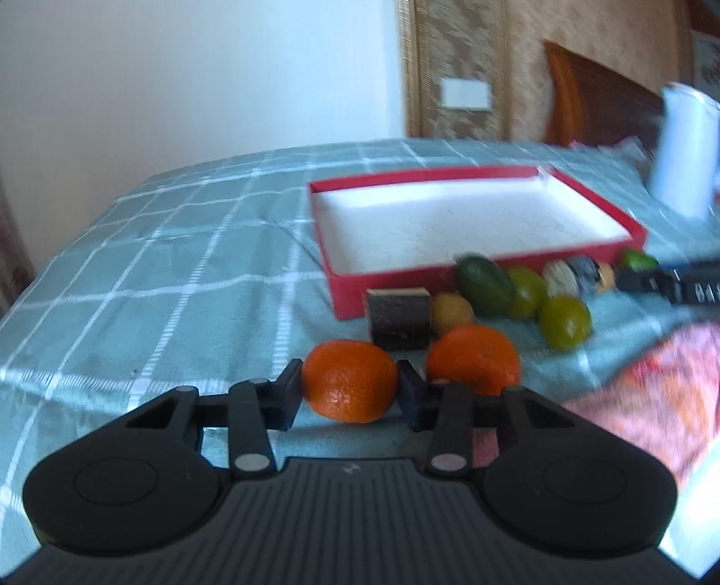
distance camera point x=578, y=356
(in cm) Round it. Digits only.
17

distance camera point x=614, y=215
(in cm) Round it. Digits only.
28

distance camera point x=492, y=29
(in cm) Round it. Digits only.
74

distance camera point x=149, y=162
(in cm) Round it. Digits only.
73

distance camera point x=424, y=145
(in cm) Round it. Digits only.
61

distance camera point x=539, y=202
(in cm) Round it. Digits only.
35

